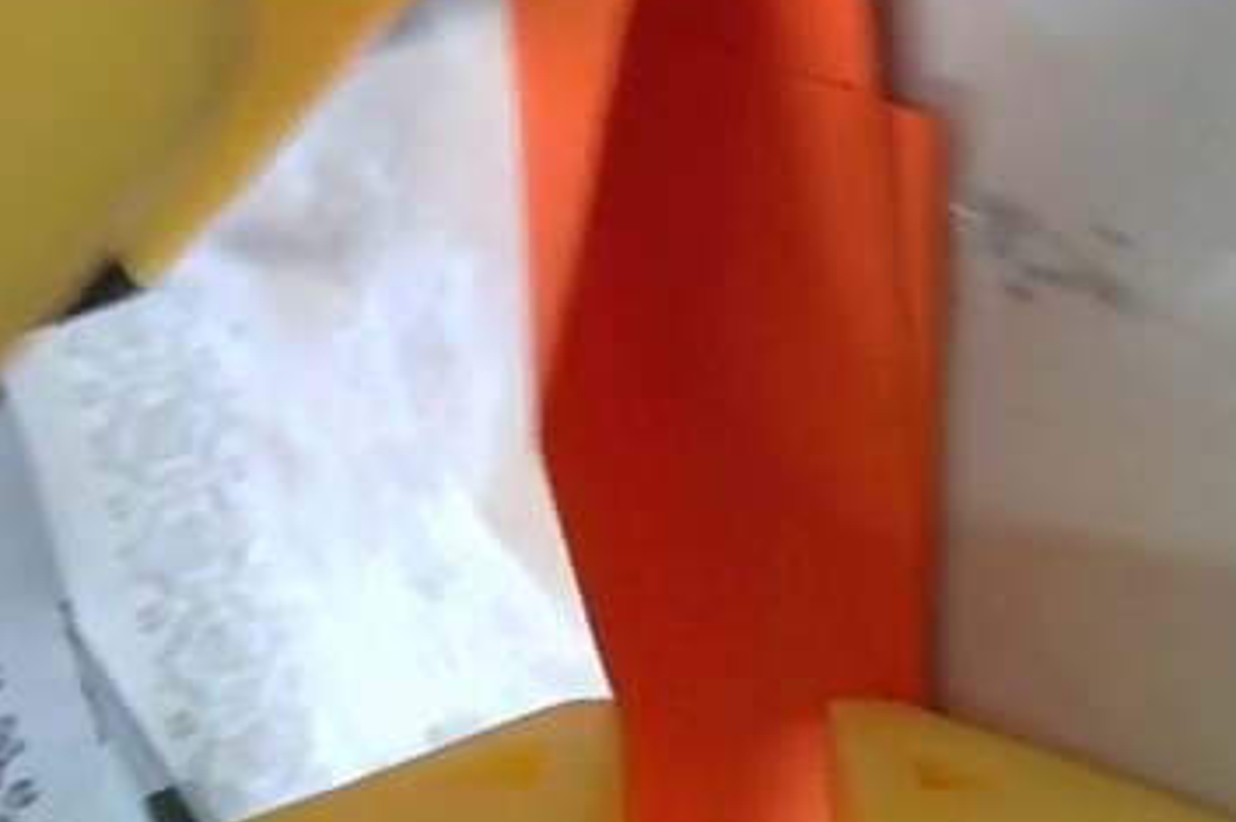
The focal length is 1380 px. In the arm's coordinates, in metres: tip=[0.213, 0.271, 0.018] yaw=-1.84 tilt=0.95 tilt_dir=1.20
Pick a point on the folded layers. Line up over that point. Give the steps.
Folded layers: at (733, 445)
Where the gripper would land: (777, 743)
Offset right in the image ≈ -0.007 m
Offset up in the image ≈ 0.021 m
Image right, in the arm's axes = (cos(yaw), sin(yaw)) = (cos(-1.84), sin(-1.84)) = (-0.266, -0.964)
Image up, in the arm's axes = (-sin(yaw), cos(yaw)) = (0.964, -0.266)
Move = offset right × image right + offset up × image up = -0.007 × (-0.266, -0.964) + 0.021 × (0.964, -0.266) = (0.022, 0.001) m
New position = tip + move = (0.213, 0.271) + (0.022, 0.001) = (0.235, 0.272) m
Distance to move = √(0.022² + 0.001²) = 0.022 m
Lined up before moving (within 0.02 m)? 0.022 ≥ 0.02, so no
